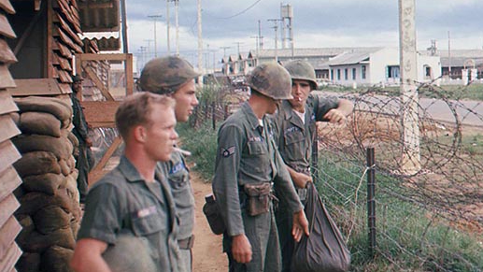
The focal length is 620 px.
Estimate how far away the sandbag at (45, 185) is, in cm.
474.2
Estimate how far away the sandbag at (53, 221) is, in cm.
476.2
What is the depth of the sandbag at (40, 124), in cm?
494.5
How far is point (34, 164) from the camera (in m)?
4.797
